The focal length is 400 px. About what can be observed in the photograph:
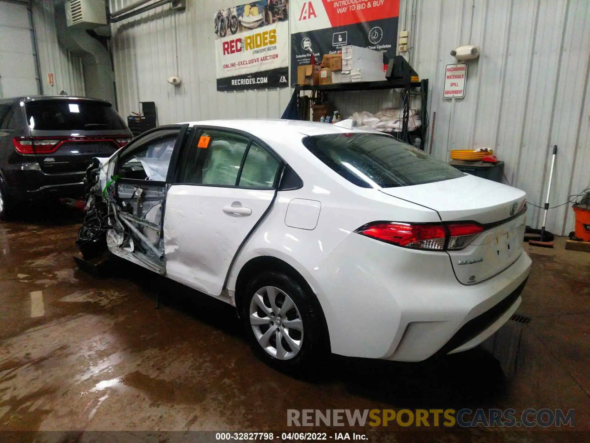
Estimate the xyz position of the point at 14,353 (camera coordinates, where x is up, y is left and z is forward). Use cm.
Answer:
(-83, 177, 255)

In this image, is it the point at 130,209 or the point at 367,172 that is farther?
the point at 130,209

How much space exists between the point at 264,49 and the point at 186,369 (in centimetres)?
608

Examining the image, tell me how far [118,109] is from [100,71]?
1.02 meters

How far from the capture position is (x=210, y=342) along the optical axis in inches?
104

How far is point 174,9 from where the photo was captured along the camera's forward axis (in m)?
8.52

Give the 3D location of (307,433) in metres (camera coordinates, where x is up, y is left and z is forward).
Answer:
(-0.99, -0.06, 1.88)

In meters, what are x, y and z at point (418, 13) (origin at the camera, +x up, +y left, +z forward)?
(2.69, -1.59, 5.22)

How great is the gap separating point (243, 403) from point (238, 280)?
661mm

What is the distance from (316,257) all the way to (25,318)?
2.43 m

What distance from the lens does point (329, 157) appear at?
85.2 inches

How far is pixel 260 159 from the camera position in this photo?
2395 millimetres

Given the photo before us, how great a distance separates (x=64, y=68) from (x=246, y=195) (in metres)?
11.8

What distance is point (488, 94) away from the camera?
492 cm

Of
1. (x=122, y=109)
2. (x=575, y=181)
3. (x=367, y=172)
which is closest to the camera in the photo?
(x=367, y=172)

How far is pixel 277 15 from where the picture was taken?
6.73m

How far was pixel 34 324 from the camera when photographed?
292 cm

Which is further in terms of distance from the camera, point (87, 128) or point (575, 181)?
point (87, 128)

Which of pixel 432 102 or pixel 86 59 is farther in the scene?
pixel 86 59

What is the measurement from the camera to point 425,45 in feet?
17.2

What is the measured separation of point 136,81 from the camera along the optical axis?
33.2ft

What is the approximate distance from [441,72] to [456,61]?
22 centimetres

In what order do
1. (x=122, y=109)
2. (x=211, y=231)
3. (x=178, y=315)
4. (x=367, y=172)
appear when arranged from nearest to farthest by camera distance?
(x=367, y=172) < (x=211, y=231) < (x=178, y=315) < (x=122, y=109)
